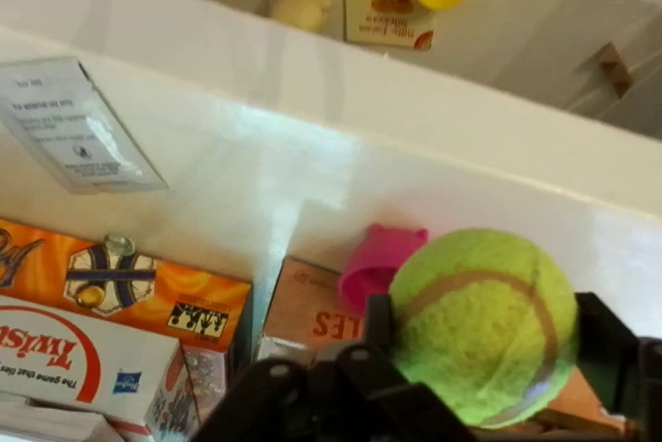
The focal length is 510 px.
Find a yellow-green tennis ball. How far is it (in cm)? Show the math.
Location: (481, 290)
Opposite edges: (406, 261), (564, 384)
Size in pixels = sqrt((564 - 406)^2 + (384 - 261)^2) = 200 px
Physical size ≈ 5.7 cm
Distance from the camera = focal length * physical size / size in pixels = 510 * 5.7 / 200 = 14.5 cm
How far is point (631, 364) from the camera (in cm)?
12.5
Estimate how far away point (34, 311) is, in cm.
28.5
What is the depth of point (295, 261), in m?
0.32
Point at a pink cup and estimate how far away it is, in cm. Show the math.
Location: (388, 245)
Opposite edges: (345, 301), (402, 229)
Size in pixels = sqrt((402 - 345)^2 + (301 - 229)^2) = 92 px
Physical size ≈ 5.3 cm
Distance from the camera = focal length * physical size / size in pixels = 510 * 5.3 / 92 = 29.4 cm
